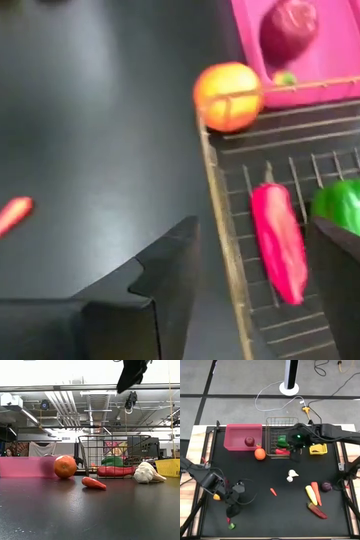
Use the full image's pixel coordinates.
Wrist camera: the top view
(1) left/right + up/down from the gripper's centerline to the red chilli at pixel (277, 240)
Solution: 37 mm to the right / 121 mm down
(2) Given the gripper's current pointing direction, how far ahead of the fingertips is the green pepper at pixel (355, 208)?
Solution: 183 mm
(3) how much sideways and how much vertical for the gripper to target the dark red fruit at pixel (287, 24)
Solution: 51 mm to the right / 88 mm up
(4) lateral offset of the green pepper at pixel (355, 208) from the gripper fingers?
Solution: 108 mm to the right
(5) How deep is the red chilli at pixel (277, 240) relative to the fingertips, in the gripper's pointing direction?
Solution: 194 mm
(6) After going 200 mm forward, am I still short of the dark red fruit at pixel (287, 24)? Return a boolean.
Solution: true
